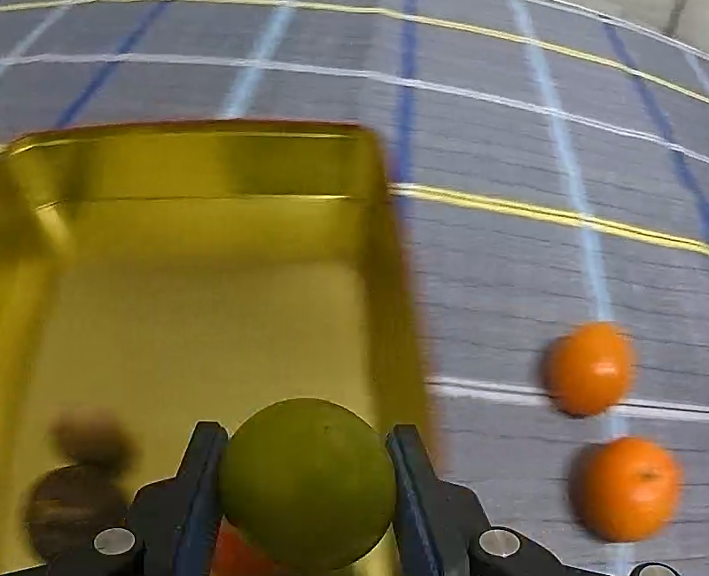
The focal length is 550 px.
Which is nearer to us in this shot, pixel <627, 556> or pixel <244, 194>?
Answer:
pixel <627, 556>
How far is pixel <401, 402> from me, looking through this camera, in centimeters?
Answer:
19.0
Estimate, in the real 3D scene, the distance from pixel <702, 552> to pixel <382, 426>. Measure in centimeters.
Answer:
15.6
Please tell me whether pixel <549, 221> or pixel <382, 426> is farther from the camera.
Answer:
pixel <549, 221>
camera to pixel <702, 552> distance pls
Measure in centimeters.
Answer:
18.0
